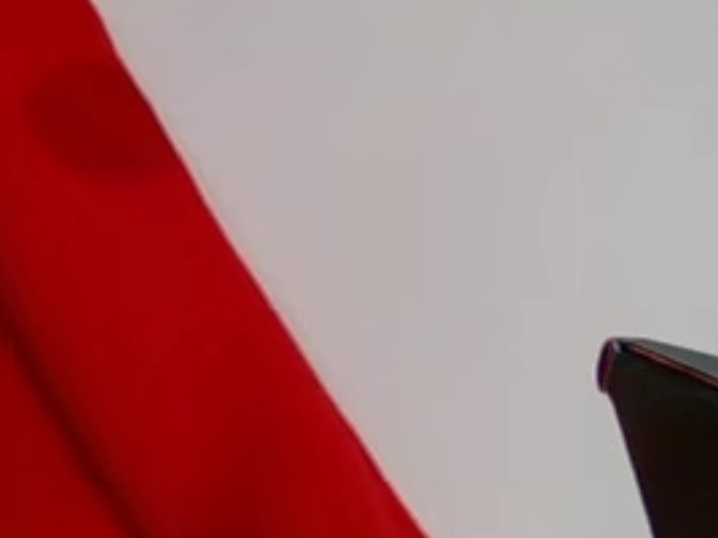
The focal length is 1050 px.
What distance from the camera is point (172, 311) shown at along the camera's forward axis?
0.621 feet

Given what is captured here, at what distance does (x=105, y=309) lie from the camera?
18.5 cm

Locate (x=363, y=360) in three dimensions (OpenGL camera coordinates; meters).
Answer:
(0.000, -0.017, -0.198)

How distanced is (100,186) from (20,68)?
38 mm

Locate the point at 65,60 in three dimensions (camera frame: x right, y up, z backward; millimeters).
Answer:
(-65, 47, -227)

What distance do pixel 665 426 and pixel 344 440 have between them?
9.1 centimetres

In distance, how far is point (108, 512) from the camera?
0.166m

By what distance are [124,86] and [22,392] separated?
80 millimetres

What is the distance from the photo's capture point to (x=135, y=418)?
17.4cm

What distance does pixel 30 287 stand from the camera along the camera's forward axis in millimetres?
185

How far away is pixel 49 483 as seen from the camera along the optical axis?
16.6 cm

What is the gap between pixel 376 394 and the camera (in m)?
0.193

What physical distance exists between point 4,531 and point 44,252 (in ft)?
0.179

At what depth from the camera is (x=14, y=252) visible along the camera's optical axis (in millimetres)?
188

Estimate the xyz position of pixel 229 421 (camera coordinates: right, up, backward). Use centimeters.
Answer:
(-2.2, -2.6, -17.7)

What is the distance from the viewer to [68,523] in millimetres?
163
